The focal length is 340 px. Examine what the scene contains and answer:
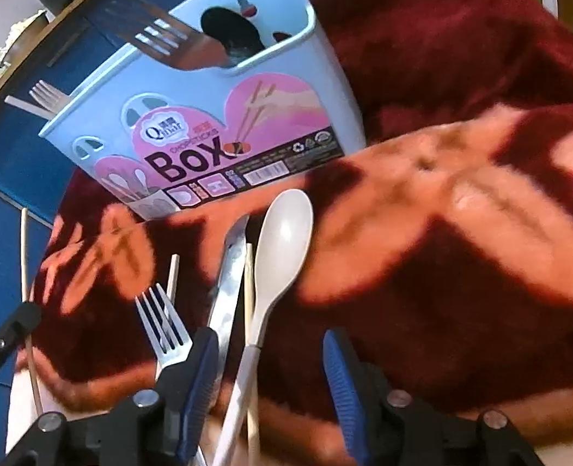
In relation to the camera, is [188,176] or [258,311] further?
[188,176]

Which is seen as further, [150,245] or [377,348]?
[150,245]

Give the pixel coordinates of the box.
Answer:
(213, 113)

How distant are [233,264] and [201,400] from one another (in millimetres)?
96

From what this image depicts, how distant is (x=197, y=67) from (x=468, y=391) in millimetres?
171

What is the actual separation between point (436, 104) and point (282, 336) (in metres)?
0.167

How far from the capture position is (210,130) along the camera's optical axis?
171 millimetres

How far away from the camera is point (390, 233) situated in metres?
0.145

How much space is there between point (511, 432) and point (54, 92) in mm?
311

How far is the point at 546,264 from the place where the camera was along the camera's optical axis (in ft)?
0.339

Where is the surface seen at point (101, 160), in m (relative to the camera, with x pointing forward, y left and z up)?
(0.193, 0.121, 0.049)

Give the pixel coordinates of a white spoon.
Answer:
[275,255]

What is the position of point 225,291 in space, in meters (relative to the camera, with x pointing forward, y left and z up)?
(0.170, 0.032, -0.030)

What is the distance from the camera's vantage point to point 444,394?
0.102 meters

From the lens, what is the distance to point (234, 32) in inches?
6.66

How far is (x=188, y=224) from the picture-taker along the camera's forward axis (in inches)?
8.50

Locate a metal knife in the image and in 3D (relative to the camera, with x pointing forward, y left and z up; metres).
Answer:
(229, 277), at (0.173, 0.030, -0.023)

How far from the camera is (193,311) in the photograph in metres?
0.175

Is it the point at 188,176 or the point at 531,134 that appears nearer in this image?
the point at 531,134

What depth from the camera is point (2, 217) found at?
1.631ft

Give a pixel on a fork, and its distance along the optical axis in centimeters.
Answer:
(164, 326), 16.1 centimeters
